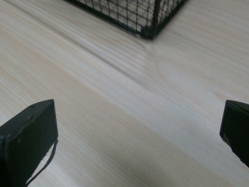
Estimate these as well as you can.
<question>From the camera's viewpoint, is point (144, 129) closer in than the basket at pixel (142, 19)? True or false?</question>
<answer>true</answer>
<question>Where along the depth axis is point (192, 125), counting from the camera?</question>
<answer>about 159 mm</answer>
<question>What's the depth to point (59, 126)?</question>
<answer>about 162 mm</answer>
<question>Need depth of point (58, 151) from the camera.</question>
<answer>about 153 mm</answer>
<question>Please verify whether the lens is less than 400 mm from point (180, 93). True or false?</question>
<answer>true</answer>
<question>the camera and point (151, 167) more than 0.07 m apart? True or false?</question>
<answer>true</answer>
